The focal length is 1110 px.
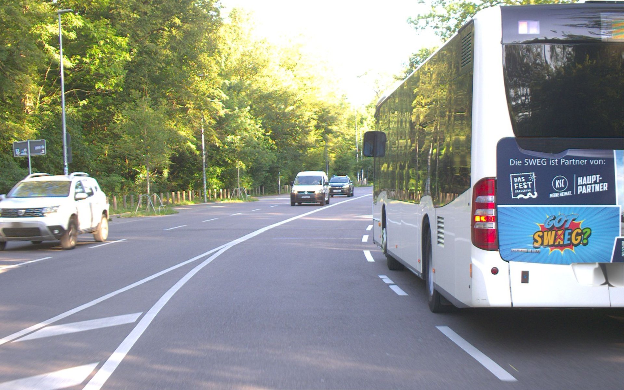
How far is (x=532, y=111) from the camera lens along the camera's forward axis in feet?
26.9

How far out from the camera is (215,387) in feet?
27.0

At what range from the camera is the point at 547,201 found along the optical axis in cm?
818

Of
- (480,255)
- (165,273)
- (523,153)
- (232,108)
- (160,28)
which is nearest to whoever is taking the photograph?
(523,153)

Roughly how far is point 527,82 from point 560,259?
1.32 m

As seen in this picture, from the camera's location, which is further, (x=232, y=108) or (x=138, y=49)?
(x=232, y=108)

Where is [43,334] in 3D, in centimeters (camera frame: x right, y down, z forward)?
(-266, 142, 1110)

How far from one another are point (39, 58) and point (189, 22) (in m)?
16.1

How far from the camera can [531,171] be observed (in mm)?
8209

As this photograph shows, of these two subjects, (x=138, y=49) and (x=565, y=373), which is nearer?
(x=565, y=373)

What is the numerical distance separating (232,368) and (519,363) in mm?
2389

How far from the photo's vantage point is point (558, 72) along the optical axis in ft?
27.1

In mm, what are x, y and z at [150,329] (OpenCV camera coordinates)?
(-1635, 1411, 11458)

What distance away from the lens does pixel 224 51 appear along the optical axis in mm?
63283

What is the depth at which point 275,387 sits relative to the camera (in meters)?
8.24

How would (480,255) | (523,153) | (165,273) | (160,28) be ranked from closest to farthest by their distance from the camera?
1. (523,153)
2. (480,255)
3. (165,273)
4. (160,28)

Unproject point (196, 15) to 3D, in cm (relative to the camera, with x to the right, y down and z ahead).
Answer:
(-666, -1022, 6521)

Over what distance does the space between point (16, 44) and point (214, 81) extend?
18098mm

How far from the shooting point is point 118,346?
10.3 metres

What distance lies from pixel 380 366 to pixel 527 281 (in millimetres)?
1523

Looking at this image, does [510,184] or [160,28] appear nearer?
[510,184]

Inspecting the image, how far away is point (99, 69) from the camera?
58.1 meters

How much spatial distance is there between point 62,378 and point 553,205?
3981 millimetres
